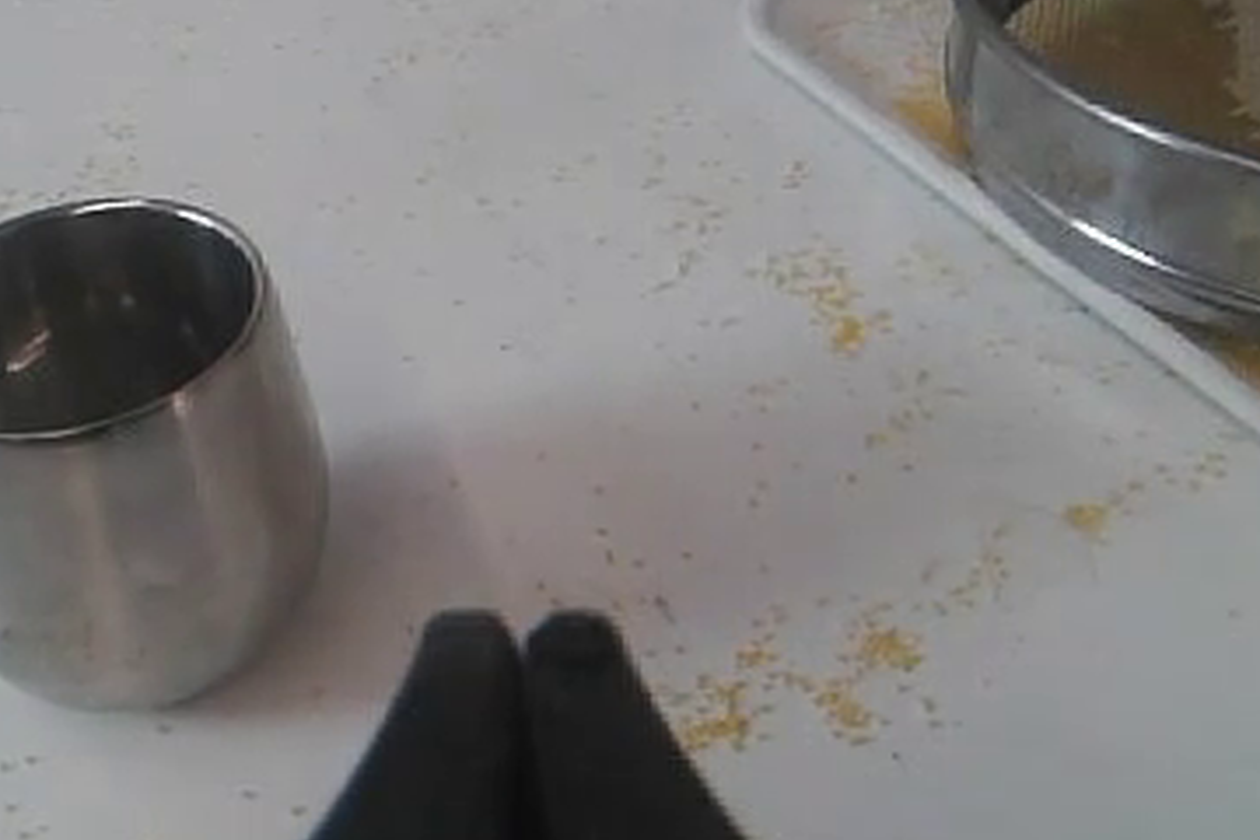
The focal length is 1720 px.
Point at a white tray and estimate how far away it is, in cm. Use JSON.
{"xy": [855, 33], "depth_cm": 50.3}
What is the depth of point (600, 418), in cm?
36.8
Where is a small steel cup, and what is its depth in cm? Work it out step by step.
Location: (92, 390)
Edges: (49, 213), (168, 706)
Size in pixels = √((168 − 49)² + (706 − 213)²) = 507 px
True size ≈ 9.1 cm
Depth = focal length × true size / size in pixels = 1720 × 9.1 / 507 = 30.9 cm
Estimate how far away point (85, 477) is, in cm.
26.6
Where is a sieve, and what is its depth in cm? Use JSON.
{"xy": [1244, 243], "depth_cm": 35.1}
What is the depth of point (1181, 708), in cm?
29.9
